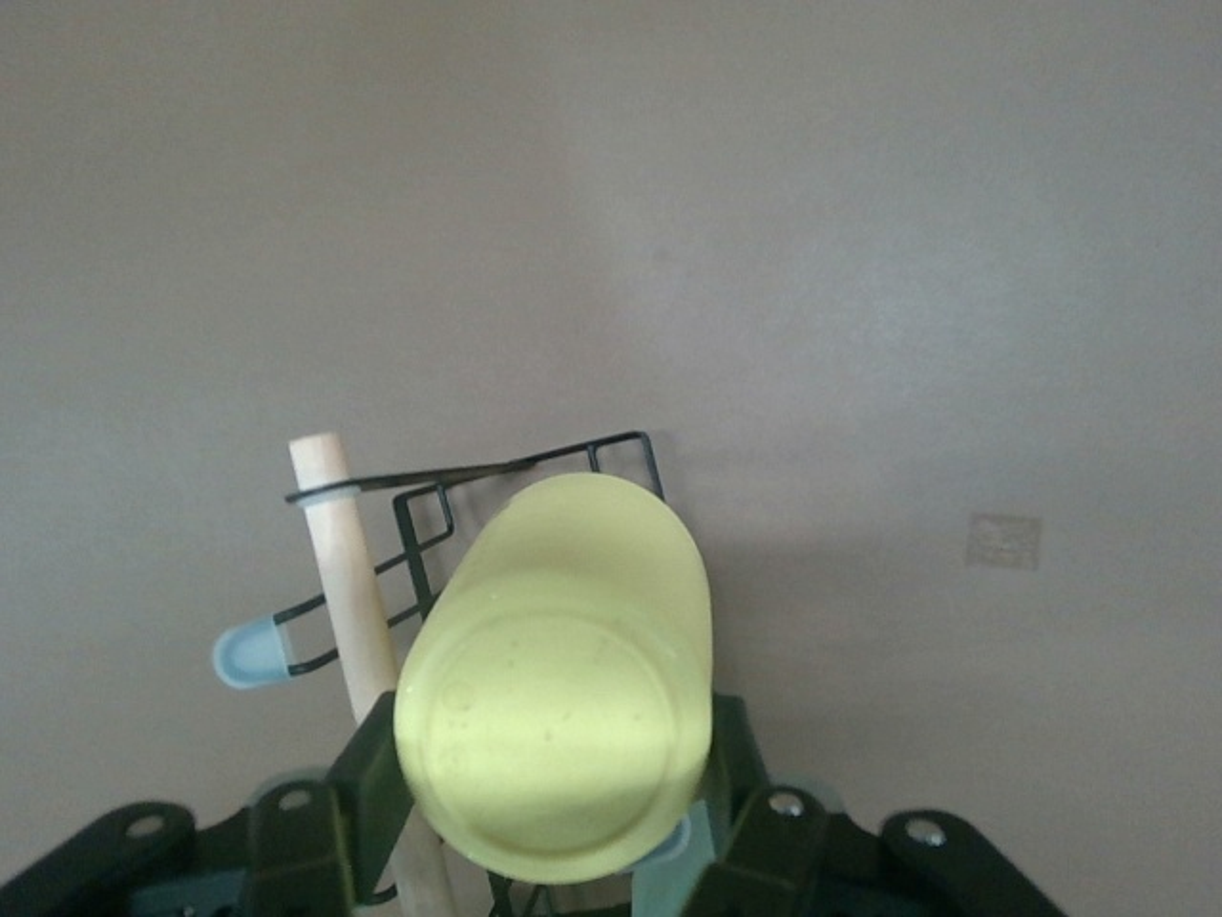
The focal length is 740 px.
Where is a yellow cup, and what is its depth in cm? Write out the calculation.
Pixel: (554, 707)
Opposite edges: (401, 673), (712, 682)
Size in the image = sqrt((712 - 401)^2 + (682 - 673)^2) = 311 px
Real size: about 5.5 cm
Depth = focal length * real size / size in the image = 740 * 5.5 / 311 = 13.1 cm
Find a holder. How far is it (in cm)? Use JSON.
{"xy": [644, 459], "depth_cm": 35.2}
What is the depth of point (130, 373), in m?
0.405
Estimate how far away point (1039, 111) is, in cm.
31.4
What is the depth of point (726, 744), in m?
0.132
